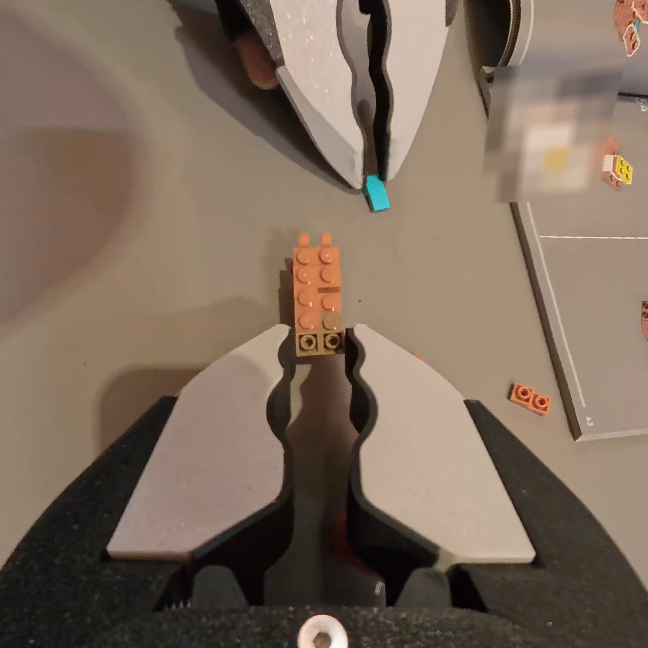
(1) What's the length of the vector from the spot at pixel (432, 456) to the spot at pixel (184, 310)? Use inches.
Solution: About 4.5 in.
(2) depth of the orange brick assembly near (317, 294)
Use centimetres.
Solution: The depth is 14.4 cm.
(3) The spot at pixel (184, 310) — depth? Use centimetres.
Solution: I'd say 15.8 cm.
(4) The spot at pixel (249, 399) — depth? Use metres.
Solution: Approximately 0.093 m.
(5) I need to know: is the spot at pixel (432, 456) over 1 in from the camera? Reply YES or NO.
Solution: YES
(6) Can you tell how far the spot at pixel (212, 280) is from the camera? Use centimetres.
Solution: Roughly 16.5 cm from the viewpoint.
